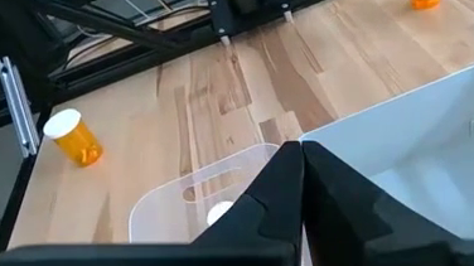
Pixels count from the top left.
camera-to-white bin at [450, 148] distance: 15 inches
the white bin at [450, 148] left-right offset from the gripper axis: 6 inches to the right
